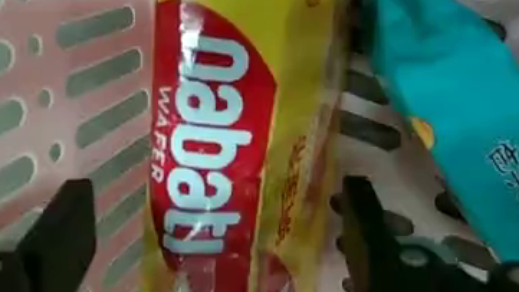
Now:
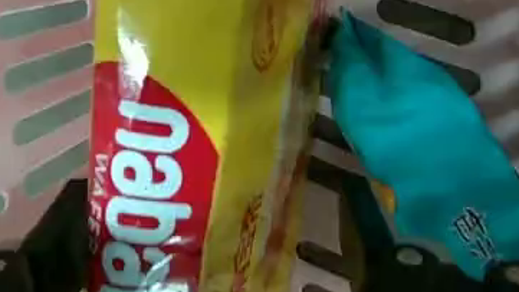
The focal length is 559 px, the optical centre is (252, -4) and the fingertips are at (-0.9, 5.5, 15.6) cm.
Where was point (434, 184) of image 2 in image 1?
[470, 120]
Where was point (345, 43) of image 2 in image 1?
out of view
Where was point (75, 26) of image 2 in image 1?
out of view
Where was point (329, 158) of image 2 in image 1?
[360, 111]
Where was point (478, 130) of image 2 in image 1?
[510, 69]
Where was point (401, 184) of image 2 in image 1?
[438, 119]
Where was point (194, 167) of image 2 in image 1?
[253, 95]
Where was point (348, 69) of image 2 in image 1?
[384, 14]
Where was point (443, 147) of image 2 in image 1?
[478, 85]
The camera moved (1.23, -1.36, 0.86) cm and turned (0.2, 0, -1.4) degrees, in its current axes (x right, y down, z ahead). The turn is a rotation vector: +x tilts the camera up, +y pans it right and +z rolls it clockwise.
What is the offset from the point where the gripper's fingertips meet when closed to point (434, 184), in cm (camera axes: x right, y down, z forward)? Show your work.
Same point in image 1: (470, 120)
Lens distortion: small
Corrected for the turn = (470, 120) rotated by (-0.2, 0, 1.4) degrees = (467, 127)
Shift in y = 127 - 184 = -57 px
Pixels from centre = 127 - (-4) = 131 px
Depth = (focal length * move down - pixels from centre * move ahead) / shift = (559 * (-1.36) - 131 * 0.86) / (-57) = (-760.24 - 112.66) / (-57) = -872.9 / (-57) = 15.3 cm
Right of the camera = (x - centre x) * depth / focal length = (434 - 252) * 15.3 / 559 = 5.0 cm
Down from the camera = (y - centre y) * depth / focal length = (184 - (-4)) * 15.3 / 559 = 5.1 cm
Offset = (right, down, depth) - fingertips = (5.0, 5.1, 15.3) - (-0.9, 5.5, 15.6) = (5.9, -0.4, -0.3) cm
Between the fingers? no
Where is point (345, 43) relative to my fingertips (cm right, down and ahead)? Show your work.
Same point in image 1: out of view, so can't triangulate
Estimated depth: about 16.2 cm
Right of the camera = (x - centre x) * depth / focal length = (345 - 252) * 16.2 / 559 = 2.7 cm
Down from the camera = (y - centre y) * depth / focal length = (43 - (-4)) * 16.2 / 559 = 1.4 cm
Offset = (right, down, depth) - fingertips = (2.7, 1.4, 16.2) - (-0.9, 5.5, 15.6) = (3.6, -4.1, 0.6) cm
Between the fingers? no
